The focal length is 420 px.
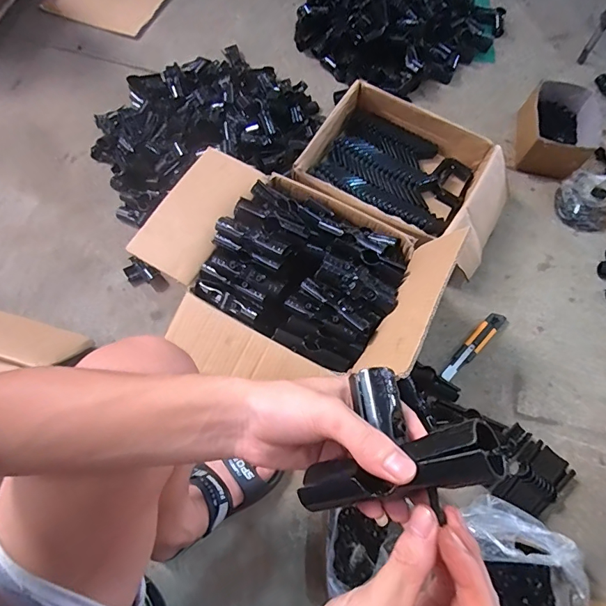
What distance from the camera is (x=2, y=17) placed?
104.3 cm

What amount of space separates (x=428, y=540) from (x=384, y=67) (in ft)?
3.547

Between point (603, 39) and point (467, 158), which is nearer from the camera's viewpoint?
point (467, 158)

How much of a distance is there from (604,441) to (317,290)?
601 millimetres

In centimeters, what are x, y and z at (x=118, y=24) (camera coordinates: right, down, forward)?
(-48.0, -72.5, 110.1)

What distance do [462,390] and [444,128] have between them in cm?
54.0

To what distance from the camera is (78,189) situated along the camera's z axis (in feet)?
3.099

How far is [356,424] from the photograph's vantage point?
254 mm

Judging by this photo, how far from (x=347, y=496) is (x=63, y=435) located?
206mm

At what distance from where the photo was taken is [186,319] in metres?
0.719

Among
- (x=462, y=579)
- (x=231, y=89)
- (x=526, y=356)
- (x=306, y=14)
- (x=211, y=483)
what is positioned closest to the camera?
(x=462, y=579)

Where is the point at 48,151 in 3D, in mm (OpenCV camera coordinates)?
(-583, -347, 968)

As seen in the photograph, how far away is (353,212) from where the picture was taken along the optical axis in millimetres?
805

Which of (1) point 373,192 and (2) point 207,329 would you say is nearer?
(2) point 207,329

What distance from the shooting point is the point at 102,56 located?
1081mm

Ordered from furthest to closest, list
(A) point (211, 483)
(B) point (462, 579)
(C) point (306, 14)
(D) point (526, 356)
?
(C) point (306, 14) > (D) point (526, 356) > (A) point (211, 483) > (B) point (462, 579)

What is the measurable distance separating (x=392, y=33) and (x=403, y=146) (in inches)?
13.16

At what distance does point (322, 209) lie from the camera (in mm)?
805

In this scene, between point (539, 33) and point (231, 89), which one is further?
point (539, 33)

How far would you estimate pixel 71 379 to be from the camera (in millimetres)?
312

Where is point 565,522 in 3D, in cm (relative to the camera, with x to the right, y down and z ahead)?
(45.1, 37.6, 72.5)

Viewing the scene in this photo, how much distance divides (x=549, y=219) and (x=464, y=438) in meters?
0.898

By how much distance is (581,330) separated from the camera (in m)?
0.858
